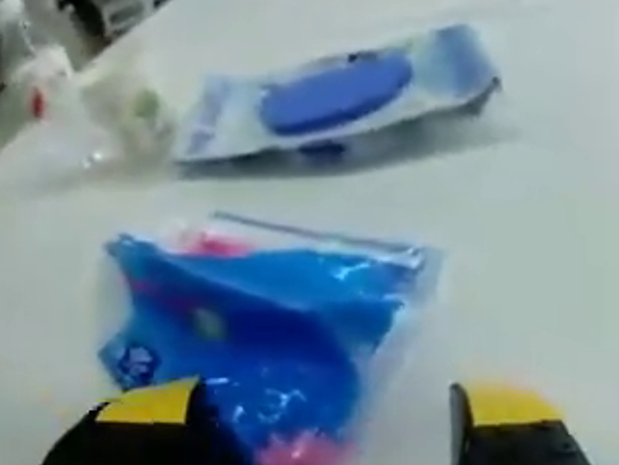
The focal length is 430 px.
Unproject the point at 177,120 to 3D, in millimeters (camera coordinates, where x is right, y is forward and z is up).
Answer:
(-115, 351, 96)

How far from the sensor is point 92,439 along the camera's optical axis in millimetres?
79

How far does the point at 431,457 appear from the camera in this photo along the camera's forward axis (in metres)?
0.119

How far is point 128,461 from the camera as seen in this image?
0.073m

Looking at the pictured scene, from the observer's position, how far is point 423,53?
10.28 inches

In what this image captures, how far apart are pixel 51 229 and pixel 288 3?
42.3 centimetres

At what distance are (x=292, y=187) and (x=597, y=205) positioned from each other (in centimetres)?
15.8

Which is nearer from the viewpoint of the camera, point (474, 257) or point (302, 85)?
point (474, 257)

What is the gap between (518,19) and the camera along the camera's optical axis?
1.008 ft

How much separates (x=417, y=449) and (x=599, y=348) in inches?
2.83

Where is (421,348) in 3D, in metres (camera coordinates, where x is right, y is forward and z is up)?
(0.040, 0.147, -0.042)

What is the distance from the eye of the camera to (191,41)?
53.3cm

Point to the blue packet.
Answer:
(255, 330)

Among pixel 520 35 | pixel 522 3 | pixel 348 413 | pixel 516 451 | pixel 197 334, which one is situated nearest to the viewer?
pixel 516 451

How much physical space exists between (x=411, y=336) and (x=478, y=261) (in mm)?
43

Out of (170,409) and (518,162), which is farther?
(518,162)

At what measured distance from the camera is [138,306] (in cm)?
17.8

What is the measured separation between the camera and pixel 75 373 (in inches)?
7.32
